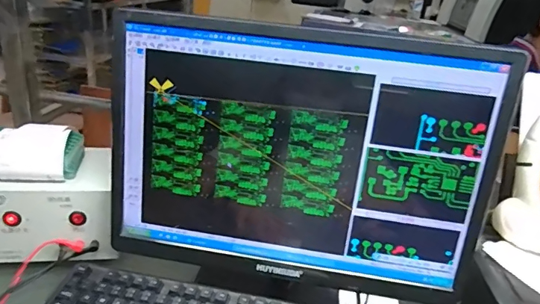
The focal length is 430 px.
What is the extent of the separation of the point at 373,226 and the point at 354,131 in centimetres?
11.5

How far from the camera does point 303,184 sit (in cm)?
50.2

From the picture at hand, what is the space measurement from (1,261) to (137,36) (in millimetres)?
367

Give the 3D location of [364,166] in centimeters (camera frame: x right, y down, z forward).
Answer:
(10.5, 1.6, 48.7)

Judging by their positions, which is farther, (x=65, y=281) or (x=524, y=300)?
(x=65, y=281)

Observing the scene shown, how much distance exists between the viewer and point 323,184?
0.498 meters

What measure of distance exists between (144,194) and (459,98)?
37.6 centimetres

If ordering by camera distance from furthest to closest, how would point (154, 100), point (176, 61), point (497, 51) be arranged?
point (176, 61), point (154, 100), point (497, 51)

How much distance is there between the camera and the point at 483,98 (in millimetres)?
457

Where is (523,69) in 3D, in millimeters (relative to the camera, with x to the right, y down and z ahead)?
(252, -81, 443)

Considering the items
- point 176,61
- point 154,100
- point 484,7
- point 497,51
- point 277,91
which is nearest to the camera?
point 497,51

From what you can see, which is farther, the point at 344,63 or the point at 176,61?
the point at 176,61

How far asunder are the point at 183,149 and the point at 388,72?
246mm

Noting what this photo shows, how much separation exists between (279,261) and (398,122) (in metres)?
0.215

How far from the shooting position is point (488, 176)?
0.472m

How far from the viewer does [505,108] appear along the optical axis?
17.94 inches

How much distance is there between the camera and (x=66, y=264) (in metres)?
0.567

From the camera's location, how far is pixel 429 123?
468mm

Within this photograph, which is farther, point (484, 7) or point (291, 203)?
point (484, 7)

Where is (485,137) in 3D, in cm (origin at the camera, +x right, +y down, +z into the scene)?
(22.7, -1.4, 46.4)

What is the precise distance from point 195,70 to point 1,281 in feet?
1.661

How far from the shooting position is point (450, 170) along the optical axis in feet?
1.562

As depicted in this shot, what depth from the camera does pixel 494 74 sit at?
1.473 feet
